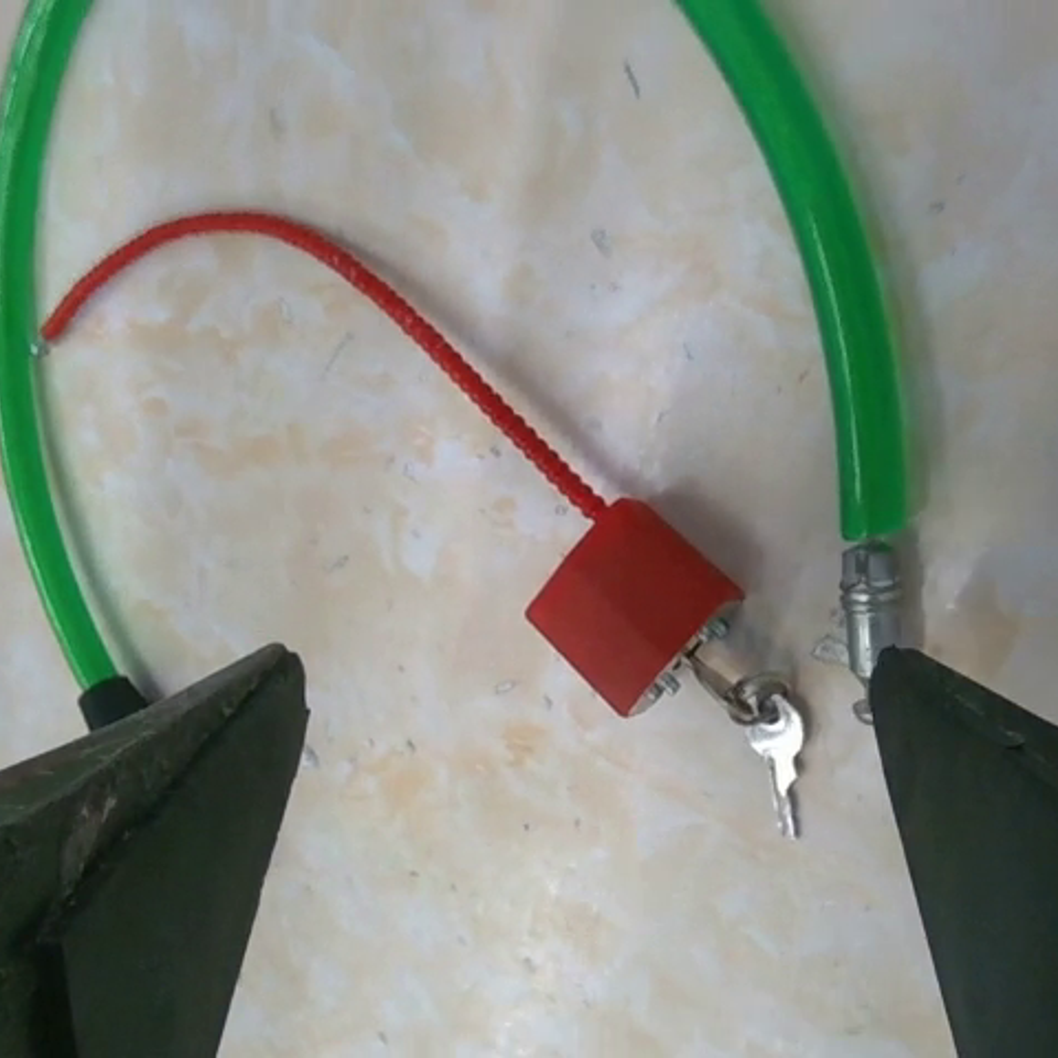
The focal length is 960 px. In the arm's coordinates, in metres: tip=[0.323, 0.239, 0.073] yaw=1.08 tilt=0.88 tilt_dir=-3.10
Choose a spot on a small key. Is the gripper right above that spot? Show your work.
Small key: pixel (779, 737)
Going straight down, the gripper lands at: (714, 615)
Offset right in the image ≈ 0.009 m
Offset up in the image ≈ -0.027 m
Image right, in the arm's axes = (cos(yaw), sin(yaw)) = (cos(1.08), sin(1.08)) = (0.471, 0.882)
Image up, in the arm's axes = (-sin(yaw), cos(yaw)) = (-0.882, 0.471)
Move = offset right × image right + offset up × image up = 0.009 × (0.471, 0.882) + (-0.027) × (-0.882, 0.471) = (0.028, -0.005) m
Target = tip + move = (0.323, 0.239) + (0.028, -0.005) = (0.351, 0.234) m
Distance to move = √(0.028² + (-0.005)²) = 0.028 m
Lined up (within 0.02 m)? 0.028 ≥ 0.02, so no
